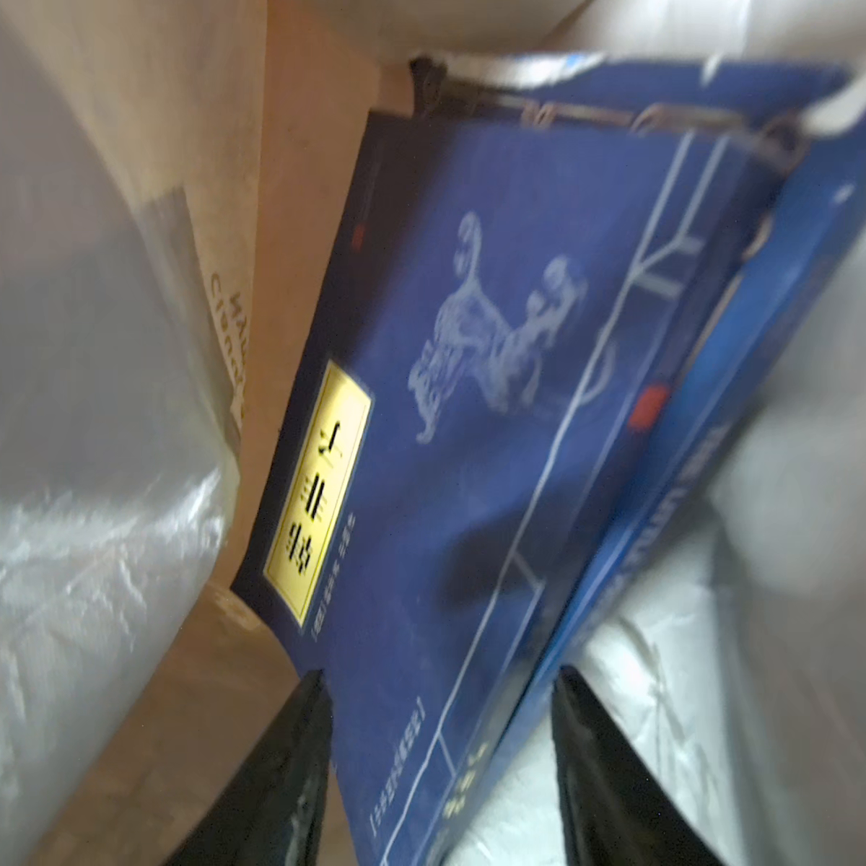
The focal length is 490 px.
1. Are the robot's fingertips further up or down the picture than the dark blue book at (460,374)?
Down
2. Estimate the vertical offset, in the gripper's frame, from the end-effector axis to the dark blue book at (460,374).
Up: 5.1 centimetres
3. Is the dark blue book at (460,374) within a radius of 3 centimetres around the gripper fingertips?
No
